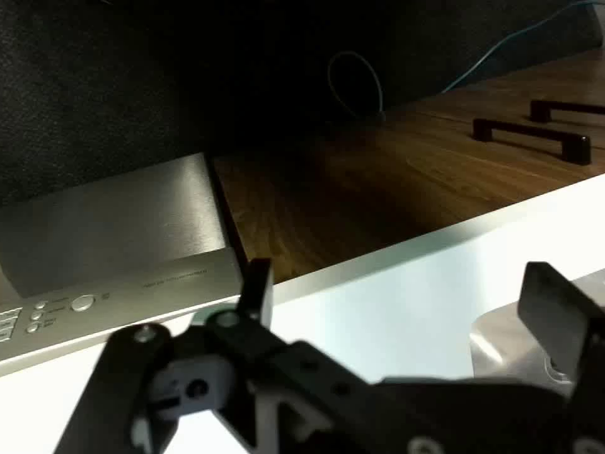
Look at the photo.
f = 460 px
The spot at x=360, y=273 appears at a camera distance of 40.7 centimeters.
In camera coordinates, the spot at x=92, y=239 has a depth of 64.9 centimeters.
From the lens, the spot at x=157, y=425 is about 10.7 centimeters away.
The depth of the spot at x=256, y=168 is 87.7 centimeters.
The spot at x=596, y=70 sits 103.3 centimeters from the camera.
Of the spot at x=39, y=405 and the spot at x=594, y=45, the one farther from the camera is the spot at x=594, y=45.
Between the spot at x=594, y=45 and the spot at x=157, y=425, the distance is 159.9 centimeters.
